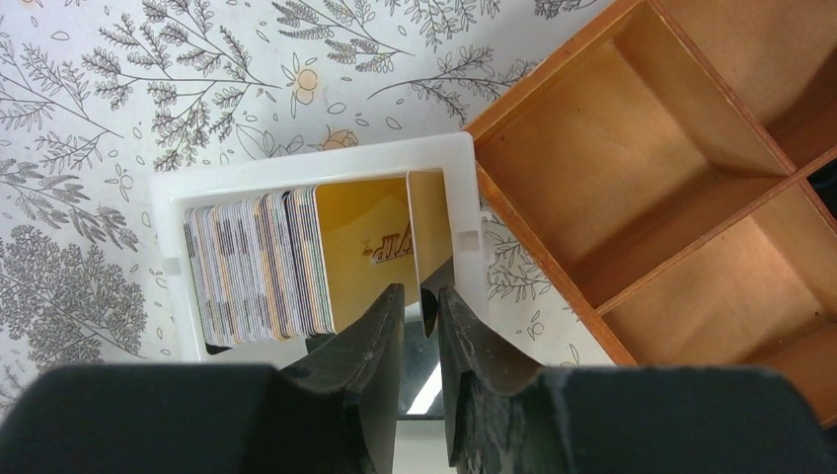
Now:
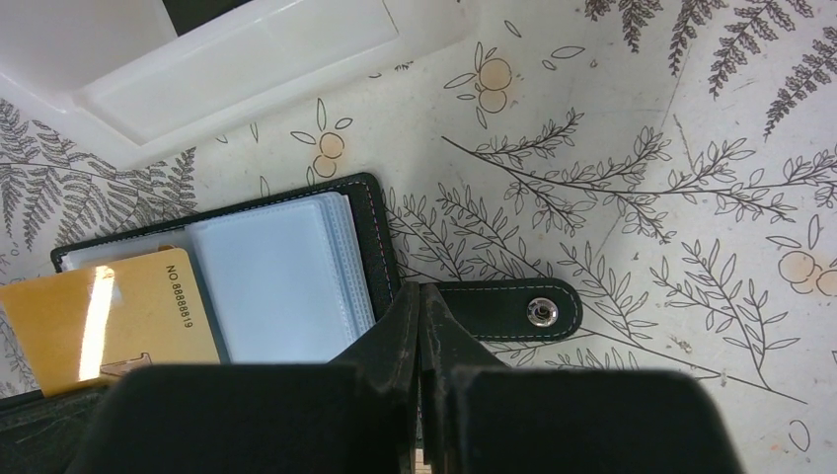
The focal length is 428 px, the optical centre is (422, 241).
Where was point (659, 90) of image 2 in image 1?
out of view
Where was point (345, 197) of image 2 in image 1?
out of view
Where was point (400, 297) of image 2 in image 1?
on the gripper
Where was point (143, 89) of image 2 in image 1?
out of view
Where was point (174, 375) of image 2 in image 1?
on the gripper
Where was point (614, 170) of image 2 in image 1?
out of view
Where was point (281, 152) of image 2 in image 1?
out of view
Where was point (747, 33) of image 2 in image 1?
out of view
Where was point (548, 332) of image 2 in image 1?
out of view
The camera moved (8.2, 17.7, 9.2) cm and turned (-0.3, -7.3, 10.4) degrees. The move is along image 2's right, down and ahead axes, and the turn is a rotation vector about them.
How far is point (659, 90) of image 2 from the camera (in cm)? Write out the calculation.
Same point in image 1: out of view, so can't triangulate
Depth by eye ~ 12.2 cm
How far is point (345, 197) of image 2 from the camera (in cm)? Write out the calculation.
Same point in image 1: out of view, so can't triangulate
Depth by eye ~ 14.7 cm
